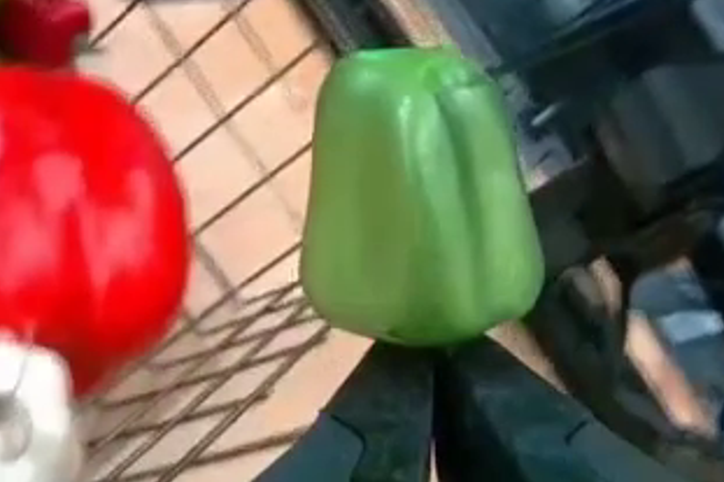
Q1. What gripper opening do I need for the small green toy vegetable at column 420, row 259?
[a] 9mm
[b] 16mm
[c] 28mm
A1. [c] 28mm

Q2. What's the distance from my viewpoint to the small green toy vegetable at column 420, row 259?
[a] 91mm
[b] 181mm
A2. [a] 91mm

